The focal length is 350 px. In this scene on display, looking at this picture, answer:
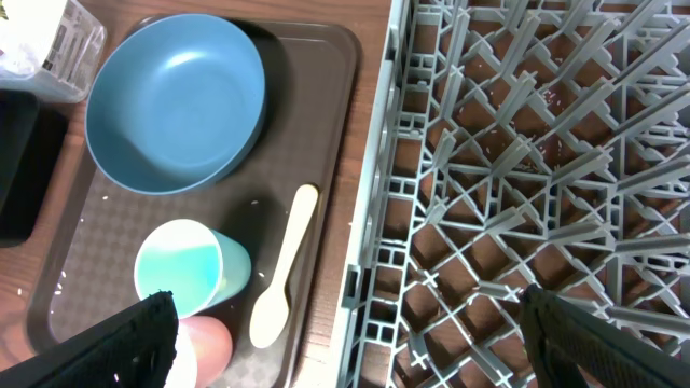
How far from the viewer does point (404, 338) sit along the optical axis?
0.31m

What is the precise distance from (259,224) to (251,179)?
5.0 cm

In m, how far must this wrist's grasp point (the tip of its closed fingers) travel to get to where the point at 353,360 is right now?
0.24

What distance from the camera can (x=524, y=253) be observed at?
0.31 m

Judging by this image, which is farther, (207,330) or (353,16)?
(353,16)

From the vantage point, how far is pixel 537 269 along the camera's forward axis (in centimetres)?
30.9

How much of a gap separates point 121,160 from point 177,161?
55 mm

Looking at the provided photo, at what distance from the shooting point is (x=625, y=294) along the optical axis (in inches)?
11.38

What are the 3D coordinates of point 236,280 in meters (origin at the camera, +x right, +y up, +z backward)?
(-0.092, -0.078, -0.306)

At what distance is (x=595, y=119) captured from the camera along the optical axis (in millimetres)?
326

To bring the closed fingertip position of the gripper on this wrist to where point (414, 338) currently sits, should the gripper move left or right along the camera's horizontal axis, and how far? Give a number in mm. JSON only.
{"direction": "right", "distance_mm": 63}

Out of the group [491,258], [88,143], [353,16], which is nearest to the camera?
[491,258]

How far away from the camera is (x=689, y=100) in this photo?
25.5 cm

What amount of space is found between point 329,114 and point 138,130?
0.22m

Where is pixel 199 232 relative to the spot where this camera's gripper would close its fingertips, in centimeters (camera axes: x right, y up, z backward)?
(-12.1, 0.1, -20.3)

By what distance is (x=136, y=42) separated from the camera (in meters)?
0.39

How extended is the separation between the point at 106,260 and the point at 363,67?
35.3 cm

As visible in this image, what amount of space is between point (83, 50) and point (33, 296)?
0.954ft

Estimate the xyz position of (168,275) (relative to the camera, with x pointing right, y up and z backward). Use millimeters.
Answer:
(-151, -73, -304)

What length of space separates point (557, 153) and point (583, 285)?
0.392 feet

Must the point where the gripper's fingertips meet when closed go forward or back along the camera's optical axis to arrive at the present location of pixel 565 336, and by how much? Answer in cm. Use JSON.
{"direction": "back", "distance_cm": 2.2}

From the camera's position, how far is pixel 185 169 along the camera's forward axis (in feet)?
1.26

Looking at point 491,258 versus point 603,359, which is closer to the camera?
point 603,359

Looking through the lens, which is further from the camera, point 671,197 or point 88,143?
point 88,143

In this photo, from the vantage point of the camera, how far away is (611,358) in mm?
62

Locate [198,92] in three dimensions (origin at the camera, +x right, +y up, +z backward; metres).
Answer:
(-0.167, 0.117, -0.407)

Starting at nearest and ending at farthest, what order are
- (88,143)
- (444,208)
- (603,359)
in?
(603,359) → (444,208) → (88,143)
